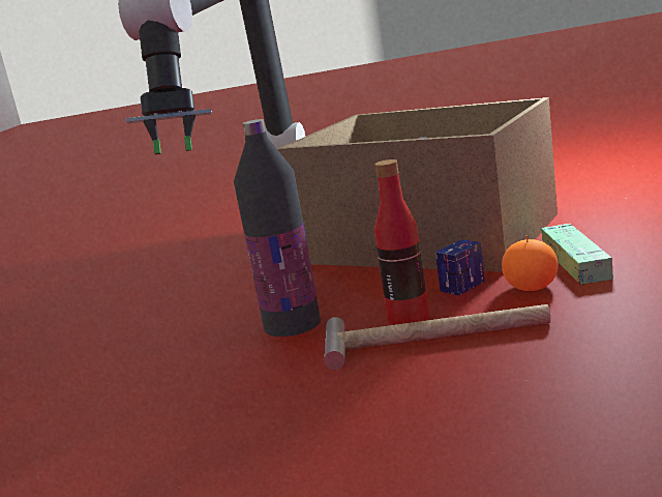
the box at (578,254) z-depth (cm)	114
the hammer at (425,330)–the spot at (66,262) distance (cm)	100
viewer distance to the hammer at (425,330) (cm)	101
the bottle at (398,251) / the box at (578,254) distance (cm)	29
